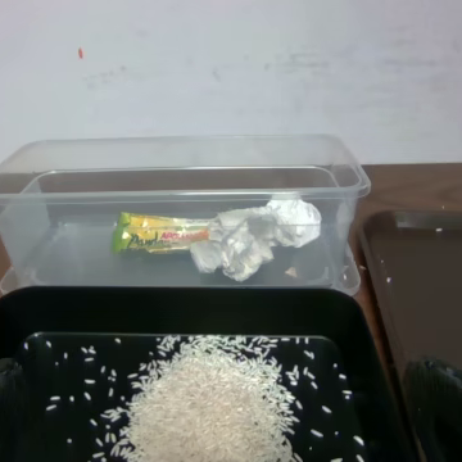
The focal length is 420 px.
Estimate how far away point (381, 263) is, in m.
0.40
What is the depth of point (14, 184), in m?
0.39
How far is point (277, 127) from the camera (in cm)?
58.6
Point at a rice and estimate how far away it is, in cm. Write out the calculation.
Pixel: (211, 406)
Edge pixels: (132, 399), (294, 399)
Size in pixels = 294 − 132 = 162 px
True size ≈ 10.8 cm
Distance from the camera = focal length × true size ÷ size in pixels = 420 × 10.8 ÷ 162 = 28.0 cm
